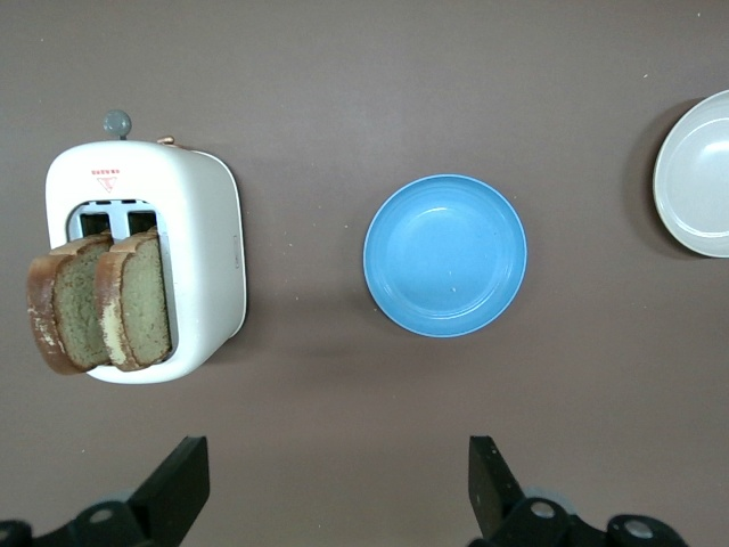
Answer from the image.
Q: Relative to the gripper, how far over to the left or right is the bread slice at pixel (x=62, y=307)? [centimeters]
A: Looks like 22.2 cm left.
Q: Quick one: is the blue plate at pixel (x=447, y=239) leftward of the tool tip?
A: No.
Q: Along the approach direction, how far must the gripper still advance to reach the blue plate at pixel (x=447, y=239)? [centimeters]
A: The blue plate at pixel (x=447, y=239): 39.1 cm.
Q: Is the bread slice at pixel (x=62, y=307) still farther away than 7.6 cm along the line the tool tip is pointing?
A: Yes.
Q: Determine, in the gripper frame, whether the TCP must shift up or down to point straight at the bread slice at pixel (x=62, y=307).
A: Move the gripper up.
